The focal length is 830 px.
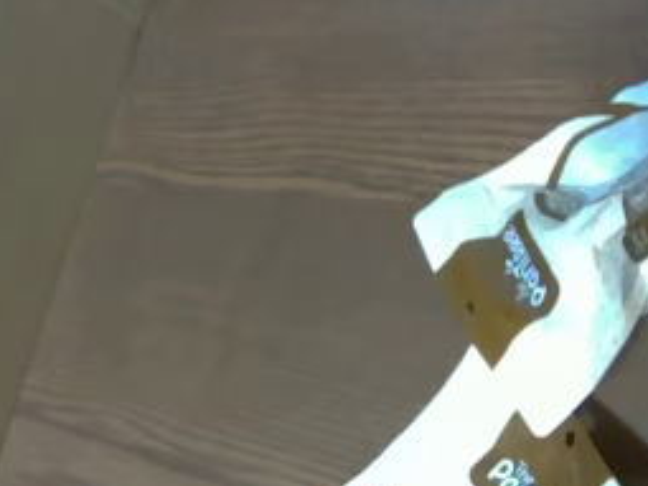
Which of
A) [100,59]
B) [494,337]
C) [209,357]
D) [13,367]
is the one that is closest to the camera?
[494,337]

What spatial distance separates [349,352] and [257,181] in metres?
0.149

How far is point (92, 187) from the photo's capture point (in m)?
0.663

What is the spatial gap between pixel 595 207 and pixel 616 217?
0.011 metres

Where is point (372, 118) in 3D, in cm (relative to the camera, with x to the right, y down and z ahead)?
(3.2, -8.0, 53.9)

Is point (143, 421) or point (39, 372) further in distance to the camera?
point (39, 372)

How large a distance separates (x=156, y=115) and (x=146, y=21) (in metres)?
0.100

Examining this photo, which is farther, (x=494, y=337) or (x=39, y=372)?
(x=39, y=372)

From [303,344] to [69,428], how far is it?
0.199m

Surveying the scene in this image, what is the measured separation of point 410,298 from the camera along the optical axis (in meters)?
0.476

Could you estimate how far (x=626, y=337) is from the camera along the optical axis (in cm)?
38.3

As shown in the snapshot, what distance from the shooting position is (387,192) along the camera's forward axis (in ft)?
1.679

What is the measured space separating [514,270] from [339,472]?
0.496ft

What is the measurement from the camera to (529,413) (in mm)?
398

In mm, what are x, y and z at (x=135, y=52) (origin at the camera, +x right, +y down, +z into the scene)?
(-154, -156, 693)

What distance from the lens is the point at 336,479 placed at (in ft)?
1.510

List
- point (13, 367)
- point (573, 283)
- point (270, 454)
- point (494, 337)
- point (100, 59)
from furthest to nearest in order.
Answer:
1. point (100, 59)
2. point (13, 367)
3. point (270, 454)
4. point (494, 337)
5. point (573, 283)

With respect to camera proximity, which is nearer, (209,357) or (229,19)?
(209,357)

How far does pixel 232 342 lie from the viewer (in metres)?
0.533

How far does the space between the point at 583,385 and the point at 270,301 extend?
0.712ft

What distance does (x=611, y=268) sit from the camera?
0.377 metres

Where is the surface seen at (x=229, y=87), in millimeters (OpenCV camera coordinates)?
(-69, -113, 619)

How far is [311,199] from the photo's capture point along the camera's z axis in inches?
21.28
